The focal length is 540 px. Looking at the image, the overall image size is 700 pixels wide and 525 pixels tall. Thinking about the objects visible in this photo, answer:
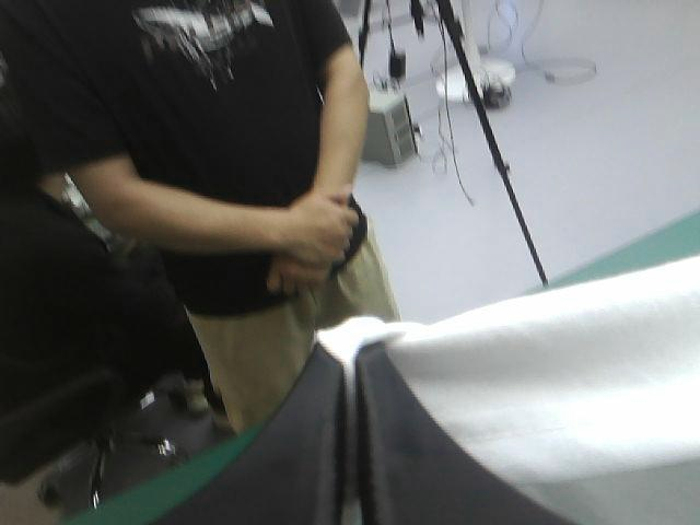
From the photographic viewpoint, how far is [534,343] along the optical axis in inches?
5.15

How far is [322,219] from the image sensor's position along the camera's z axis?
741mm

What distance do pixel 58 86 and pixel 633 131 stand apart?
2431 millimetres

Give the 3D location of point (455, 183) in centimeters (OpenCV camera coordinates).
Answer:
(50.7, -24.2, 249.7)

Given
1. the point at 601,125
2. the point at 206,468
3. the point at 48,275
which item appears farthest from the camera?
the point at 601,125

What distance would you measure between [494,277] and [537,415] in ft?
6.18

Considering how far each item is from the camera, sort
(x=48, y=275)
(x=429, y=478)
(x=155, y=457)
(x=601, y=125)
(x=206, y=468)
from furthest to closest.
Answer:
(x=601, y=125), (x=155, y=457), (x=48, y=275), (x=206, y=468), (x=429, y=478)

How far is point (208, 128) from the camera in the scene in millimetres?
740

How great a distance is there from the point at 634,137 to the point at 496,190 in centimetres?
66.3

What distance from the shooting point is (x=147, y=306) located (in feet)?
4.62

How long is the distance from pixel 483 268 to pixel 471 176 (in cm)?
64.4

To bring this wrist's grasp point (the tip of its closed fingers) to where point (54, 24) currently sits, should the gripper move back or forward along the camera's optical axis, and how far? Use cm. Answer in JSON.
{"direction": "forward", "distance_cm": 51.6}

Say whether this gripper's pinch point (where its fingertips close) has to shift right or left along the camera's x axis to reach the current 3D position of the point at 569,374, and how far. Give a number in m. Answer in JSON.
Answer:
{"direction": "right", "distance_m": 0.054}

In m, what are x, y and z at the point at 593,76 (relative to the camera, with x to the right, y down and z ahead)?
(1.328, -0.857, 2.929)

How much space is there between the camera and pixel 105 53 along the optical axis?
0.66m

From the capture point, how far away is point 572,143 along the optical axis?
8.172 feet

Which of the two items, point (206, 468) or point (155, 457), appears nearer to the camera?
point (206, 468)

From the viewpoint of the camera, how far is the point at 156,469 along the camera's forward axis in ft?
6.04

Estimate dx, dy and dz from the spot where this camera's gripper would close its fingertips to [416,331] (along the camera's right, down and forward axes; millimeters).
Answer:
(14, -9, 3)

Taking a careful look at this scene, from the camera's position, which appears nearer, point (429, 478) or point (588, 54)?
point (429, 478)

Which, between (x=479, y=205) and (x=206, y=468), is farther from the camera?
(x=479, y=205)

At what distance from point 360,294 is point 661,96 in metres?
2.31

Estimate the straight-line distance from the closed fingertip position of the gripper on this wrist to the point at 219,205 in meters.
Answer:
0.65

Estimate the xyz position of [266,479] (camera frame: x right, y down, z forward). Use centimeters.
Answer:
(-1.0, 3.0, 6.8)

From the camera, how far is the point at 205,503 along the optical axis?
63 mm

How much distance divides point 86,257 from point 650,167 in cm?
209.0

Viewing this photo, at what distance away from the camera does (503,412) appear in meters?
0.13
